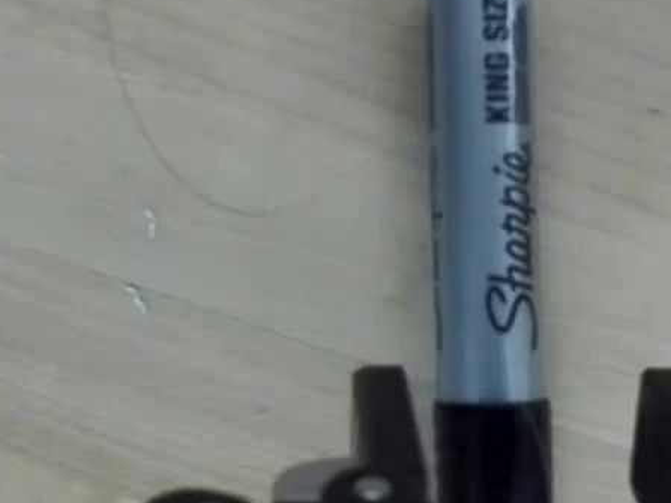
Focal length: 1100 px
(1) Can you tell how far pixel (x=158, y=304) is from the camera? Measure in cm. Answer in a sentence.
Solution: I'd say 22.9 cm.
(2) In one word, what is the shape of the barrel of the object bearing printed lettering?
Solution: Cylindrical
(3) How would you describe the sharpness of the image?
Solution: Slightly soft and blurry
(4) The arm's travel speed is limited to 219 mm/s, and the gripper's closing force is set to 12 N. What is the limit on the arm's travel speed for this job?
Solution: The arm's travel speed is limited to 219 mm/s.
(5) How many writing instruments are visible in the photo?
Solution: One writing instrument
